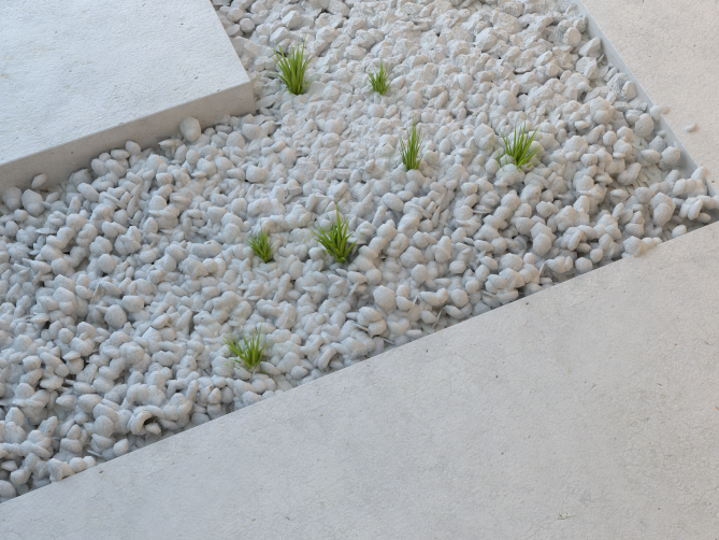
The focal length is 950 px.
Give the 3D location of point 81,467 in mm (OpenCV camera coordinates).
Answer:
(-530, 372, 1770)

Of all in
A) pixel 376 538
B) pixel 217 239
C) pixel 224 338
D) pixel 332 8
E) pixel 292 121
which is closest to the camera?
pixel 376 538

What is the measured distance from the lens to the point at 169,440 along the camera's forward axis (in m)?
1.80

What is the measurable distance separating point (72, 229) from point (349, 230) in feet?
1.92

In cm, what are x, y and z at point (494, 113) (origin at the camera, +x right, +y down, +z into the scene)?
(31, -35, 225)

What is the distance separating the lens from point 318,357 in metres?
1.93

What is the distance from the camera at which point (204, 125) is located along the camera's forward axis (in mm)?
2240

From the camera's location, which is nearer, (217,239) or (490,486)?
(490,486)

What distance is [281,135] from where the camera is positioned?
2.21 metres

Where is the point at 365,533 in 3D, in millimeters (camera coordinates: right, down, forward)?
(12, 483, 1706)

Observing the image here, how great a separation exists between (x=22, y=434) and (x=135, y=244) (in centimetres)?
47

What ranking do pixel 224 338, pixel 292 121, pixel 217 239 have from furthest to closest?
pixel 292 121 → pixel 217 239 → pixel 224 338

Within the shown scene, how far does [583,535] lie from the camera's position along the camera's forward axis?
1.71m

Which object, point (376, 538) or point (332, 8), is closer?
point (376, 538)

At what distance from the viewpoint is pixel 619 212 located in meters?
2.07

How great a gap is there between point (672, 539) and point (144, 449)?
1008mm

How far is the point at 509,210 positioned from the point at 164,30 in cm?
89

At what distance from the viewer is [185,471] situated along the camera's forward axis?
5.81ft

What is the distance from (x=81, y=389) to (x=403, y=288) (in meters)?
0.68

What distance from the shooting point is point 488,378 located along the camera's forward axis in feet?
6.15

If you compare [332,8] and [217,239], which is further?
[332,8]

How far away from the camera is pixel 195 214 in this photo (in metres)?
2.08

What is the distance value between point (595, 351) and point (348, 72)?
0.88 meters
